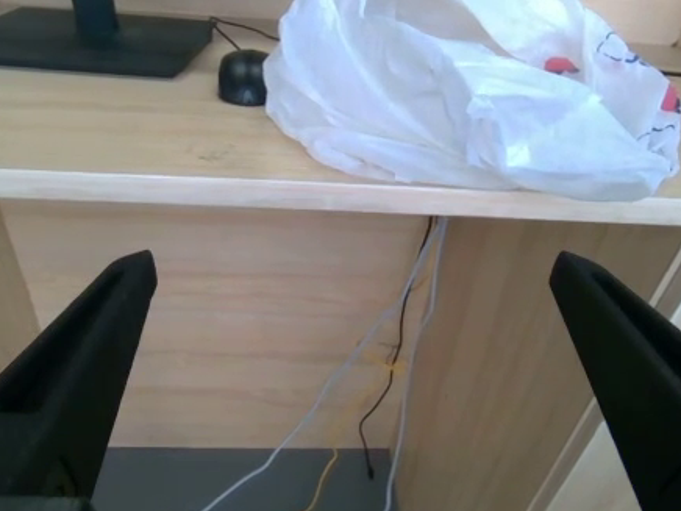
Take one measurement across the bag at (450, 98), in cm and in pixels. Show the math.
True size ≈ 30.2 cm
Endpoints: (267, 98), (677, 98)
Apparent size = 677 - 267 = 410 px
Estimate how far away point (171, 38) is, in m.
0.528
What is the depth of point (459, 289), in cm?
77.3
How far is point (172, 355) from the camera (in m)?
1.019
